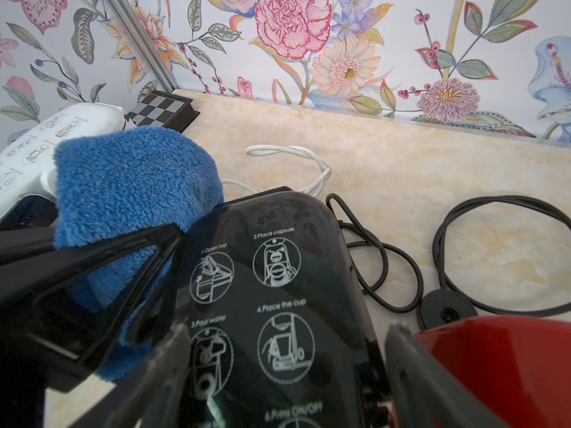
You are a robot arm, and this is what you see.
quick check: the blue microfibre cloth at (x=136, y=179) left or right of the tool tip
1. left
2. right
1
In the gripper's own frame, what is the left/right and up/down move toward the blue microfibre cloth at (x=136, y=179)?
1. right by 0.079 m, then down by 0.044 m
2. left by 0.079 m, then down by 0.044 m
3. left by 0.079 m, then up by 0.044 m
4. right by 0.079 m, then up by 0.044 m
3
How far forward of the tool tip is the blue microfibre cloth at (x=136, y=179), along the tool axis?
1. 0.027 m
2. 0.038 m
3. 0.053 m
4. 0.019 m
3
